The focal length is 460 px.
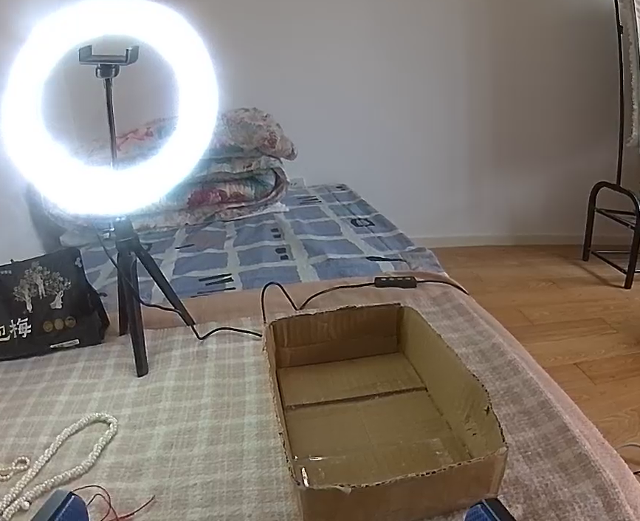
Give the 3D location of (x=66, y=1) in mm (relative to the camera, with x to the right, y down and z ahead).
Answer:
(-936, -1103, 1400)

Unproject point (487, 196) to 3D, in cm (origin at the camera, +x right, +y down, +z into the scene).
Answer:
(74.3, -31.1, 193.1)

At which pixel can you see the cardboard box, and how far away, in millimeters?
(483, 468), 285 millimeters

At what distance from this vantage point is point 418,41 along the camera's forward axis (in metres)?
1.680

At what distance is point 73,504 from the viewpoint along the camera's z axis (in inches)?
3.31

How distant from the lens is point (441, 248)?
1969 millimetres

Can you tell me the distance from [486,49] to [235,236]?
1393mm

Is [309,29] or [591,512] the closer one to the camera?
[591,512]

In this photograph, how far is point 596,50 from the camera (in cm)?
174.8

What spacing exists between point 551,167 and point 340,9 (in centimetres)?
114.6

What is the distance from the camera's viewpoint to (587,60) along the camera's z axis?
1762mm

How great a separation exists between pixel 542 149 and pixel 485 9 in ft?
2.216

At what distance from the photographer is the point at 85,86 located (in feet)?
4.955

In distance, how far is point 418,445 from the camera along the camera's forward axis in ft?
1.221

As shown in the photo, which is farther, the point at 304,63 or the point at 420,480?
the point at 304,63

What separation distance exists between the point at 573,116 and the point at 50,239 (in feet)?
7.208

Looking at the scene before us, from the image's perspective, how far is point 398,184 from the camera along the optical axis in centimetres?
186.4
